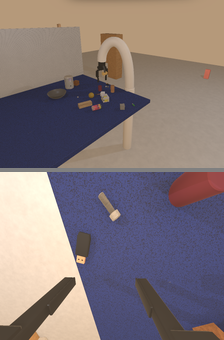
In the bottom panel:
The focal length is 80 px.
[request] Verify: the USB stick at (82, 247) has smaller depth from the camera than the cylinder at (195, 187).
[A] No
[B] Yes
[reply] A
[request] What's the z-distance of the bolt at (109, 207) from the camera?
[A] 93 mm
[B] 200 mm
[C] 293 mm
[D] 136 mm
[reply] A
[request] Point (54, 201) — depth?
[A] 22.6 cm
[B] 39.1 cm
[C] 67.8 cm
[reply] C
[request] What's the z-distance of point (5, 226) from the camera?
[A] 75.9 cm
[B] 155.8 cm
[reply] A
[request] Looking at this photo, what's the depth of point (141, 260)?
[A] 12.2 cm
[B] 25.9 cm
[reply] A
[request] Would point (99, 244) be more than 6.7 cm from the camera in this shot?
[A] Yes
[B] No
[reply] A
